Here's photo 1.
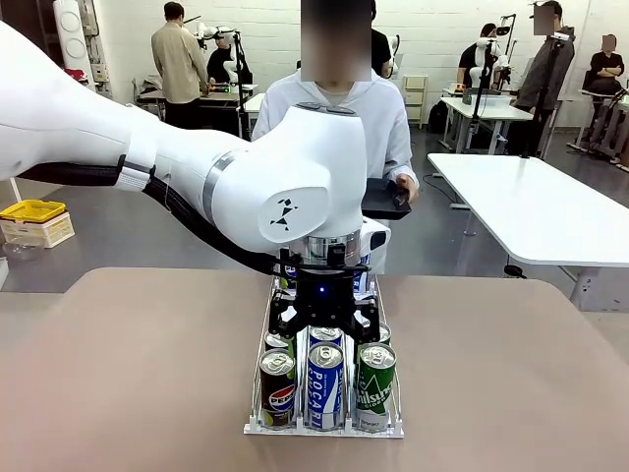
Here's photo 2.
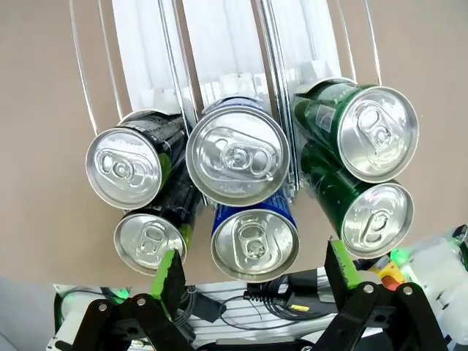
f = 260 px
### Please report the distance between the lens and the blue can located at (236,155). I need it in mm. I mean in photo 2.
128

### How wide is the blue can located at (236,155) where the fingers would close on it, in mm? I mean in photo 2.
51

